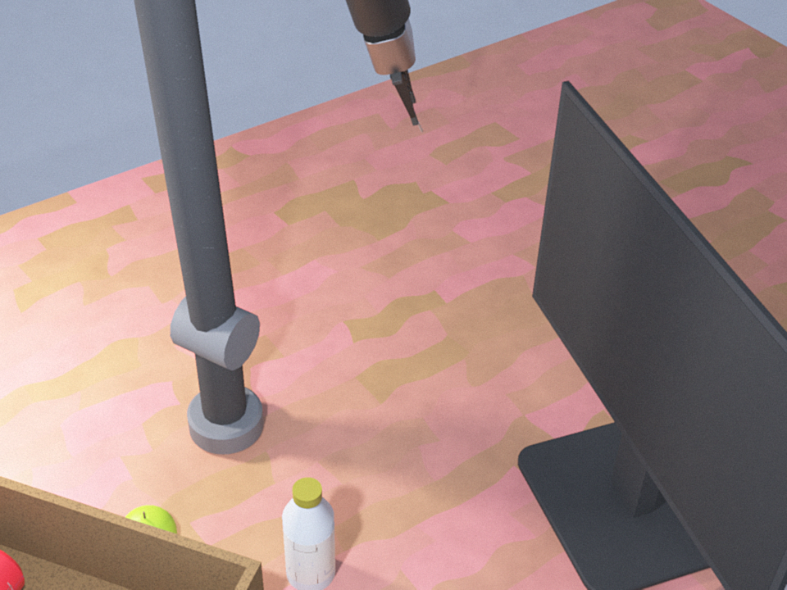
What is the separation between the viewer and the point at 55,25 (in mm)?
3791

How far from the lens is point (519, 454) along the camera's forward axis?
4.508ft

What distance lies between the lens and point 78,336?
1.517m

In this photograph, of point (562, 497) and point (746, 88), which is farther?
point (746, 88)

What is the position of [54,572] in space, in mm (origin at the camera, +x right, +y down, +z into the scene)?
(-367, 300, 1245)

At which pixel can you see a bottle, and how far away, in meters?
(309, 537), 1.169 meters

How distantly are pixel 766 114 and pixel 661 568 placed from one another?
0.975 metres

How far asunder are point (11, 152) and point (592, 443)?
237.2 cm

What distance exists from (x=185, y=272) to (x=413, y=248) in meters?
0.524

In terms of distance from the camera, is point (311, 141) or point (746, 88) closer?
point (311, 141)

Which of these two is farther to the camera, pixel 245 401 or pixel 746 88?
pixel 746 88

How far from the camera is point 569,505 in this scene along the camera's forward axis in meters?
1.318

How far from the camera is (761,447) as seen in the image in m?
1.001

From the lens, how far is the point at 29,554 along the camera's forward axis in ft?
4.134

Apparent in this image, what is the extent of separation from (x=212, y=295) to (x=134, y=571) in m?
0.300

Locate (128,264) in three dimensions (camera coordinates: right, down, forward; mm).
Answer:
(-375, -43, 1625)

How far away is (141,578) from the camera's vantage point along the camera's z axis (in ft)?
3.962

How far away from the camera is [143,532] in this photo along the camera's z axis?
1.146 m
